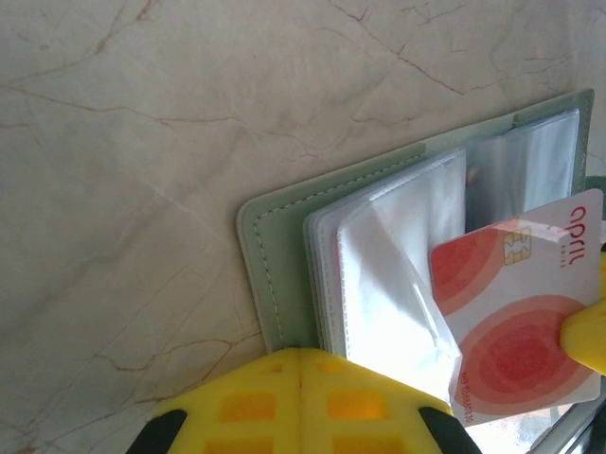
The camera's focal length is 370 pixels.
sensor-to-open green card holder at (276, 274) distance (cm): 8
lens-to-pale card at (516, 323) distance (cm): 12
viewer distance to the spot at pixel (427, 268) (cm): 10
farther of the spot at pixel (353, 288) and the spot at pixel (534, 406): spot at pixel (534, 406)
the spot at pixel (147, 262) camera range (cm): 7
depth to the spot at pixel (306, 192) (cm): 9
